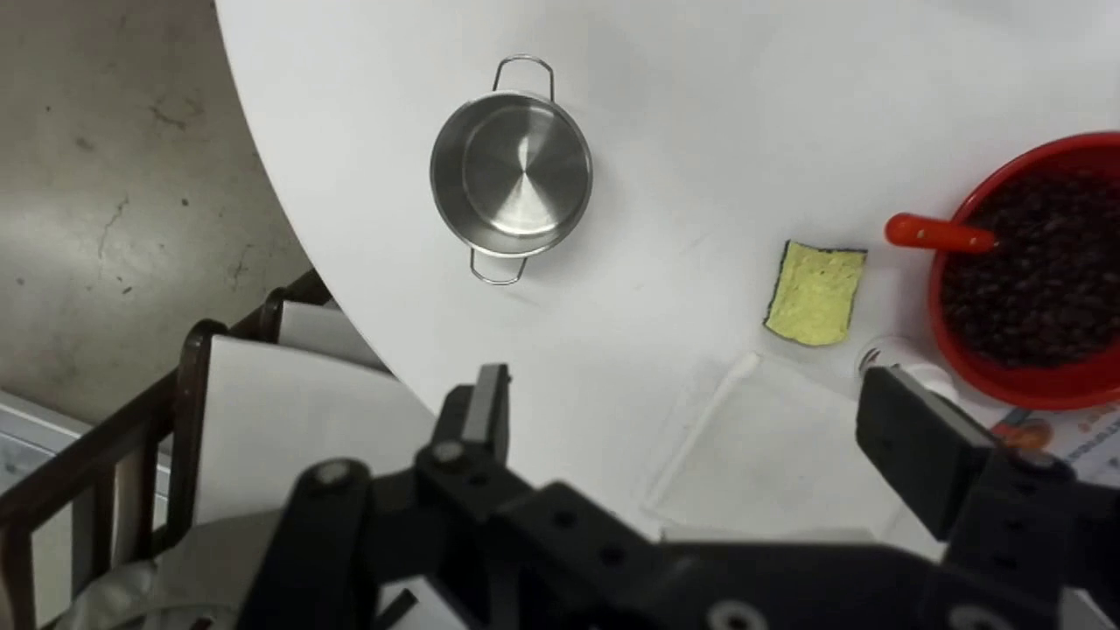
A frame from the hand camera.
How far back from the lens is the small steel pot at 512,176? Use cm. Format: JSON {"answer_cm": 43.6}
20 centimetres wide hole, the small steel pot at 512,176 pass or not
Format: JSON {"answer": true}
